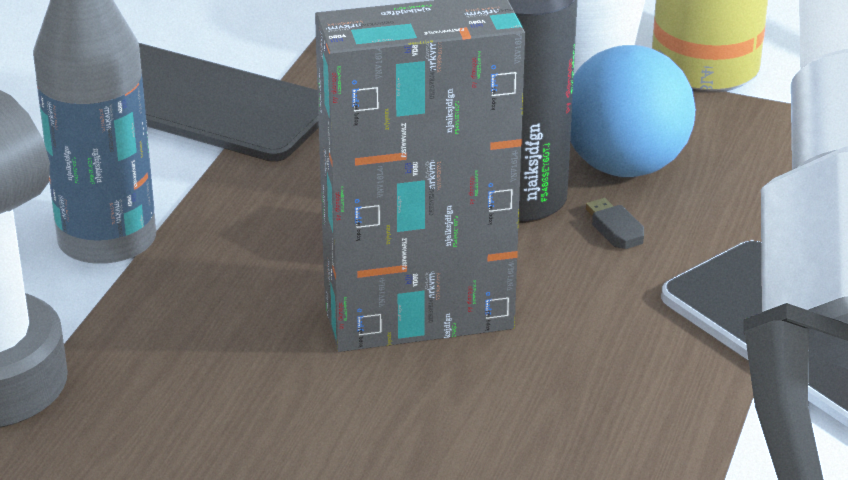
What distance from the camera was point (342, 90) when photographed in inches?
35.01

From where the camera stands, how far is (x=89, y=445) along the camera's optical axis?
91.8 centimetres

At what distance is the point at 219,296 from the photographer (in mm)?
1013

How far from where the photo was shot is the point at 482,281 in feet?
3.177

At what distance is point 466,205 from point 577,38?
0.715 ft

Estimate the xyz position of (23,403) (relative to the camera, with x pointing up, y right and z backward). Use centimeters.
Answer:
(-7.6, -18.7, -92.2)

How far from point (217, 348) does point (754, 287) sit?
0.273 meters

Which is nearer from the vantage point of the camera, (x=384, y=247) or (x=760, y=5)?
(x=384, y=247)

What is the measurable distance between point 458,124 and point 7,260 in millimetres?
215

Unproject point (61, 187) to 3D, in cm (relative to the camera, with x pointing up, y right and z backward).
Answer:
(2.7, -18.6, -101.5)

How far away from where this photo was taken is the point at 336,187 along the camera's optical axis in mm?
919

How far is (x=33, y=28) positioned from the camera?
1244mm

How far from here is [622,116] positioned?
105.7 cm

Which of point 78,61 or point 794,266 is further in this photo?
point 78,61

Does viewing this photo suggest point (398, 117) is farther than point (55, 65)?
No

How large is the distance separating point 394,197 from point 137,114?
0.156m

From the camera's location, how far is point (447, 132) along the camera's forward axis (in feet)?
2.999

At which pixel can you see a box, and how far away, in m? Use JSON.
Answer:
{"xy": [419, 169], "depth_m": 0.923}

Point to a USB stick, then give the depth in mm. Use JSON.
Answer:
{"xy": [616, 224], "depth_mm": 1050}
